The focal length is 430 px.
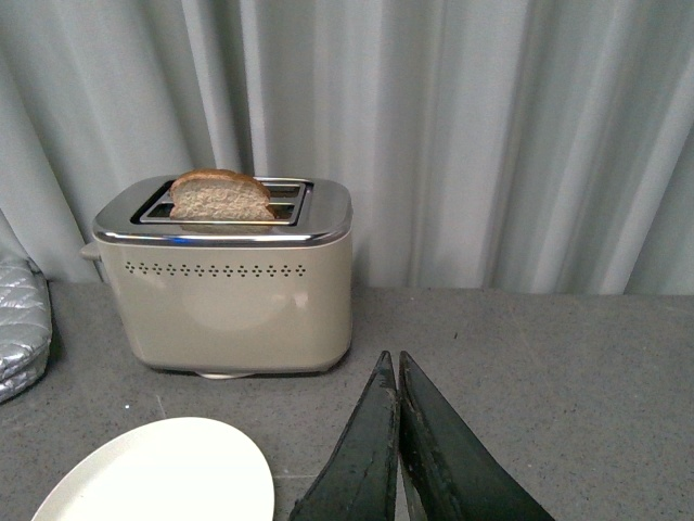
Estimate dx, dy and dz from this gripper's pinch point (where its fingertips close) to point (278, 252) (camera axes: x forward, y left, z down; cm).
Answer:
(28.9, 7.0, -3.5)

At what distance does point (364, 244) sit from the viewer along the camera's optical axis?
2.044 ft

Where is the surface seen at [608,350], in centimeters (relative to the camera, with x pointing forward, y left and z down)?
(52.5, -32.0, 10.3)

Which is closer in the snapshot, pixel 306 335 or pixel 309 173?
pixel 306 335

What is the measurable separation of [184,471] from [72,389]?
0.184m

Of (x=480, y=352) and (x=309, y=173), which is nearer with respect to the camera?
(x=480, y=352)

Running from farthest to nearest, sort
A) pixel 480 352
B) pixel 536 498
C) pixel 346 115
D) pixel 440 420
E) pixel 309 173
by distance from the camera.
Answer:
pixel 309 173 → pixel 346 115 → pixel 480 352 → pixel 536 498 → pixel 440 420

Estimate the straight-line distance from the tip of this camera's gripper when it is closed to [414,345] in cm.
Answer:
44.2

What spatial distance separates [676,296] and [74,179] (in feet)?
2.881

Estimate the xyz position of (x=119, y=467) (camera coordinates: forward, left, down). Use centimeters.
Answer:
(38.2, 20.4, 18.0)

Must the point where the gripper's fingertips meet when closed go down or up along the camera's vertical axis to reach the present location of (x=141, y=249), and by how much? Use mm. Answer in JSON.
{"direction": "up", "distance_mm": 38}

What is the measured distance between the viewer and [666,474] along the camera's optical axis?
38.2 cm

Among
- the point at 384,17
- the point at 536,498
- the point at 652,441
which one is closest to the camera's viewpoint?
the point at 536,498

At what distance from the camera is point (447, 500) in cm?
6.1

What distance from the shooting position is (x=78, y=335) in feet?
1.781

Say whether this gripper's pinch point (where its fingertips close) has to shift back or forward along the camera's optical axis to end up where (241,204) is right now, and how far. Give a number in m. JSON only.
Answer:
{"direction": "forward", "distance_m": 0.302}

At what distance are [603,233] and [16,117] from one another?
788mm

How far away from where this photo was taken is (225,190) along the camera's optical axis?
394mm

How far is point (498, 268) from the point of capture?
0.663 meters

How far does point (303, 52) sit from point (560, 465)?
52.9 cm

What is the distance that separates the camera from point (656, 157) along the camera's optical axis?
0.521 metres

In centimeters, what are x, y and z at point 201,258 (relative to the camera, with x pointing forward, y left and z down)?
(39.2, 13.3, -0.6)

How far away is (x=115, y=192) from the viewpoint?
0.596 m

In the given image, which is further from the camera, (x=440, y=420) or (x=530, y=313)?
(x=530, y=313)

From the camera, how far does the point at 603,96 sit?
494 millimetres

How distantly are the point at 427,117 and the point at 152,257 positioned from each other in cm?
37.9

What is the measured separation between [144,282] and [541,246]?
0.516 meters
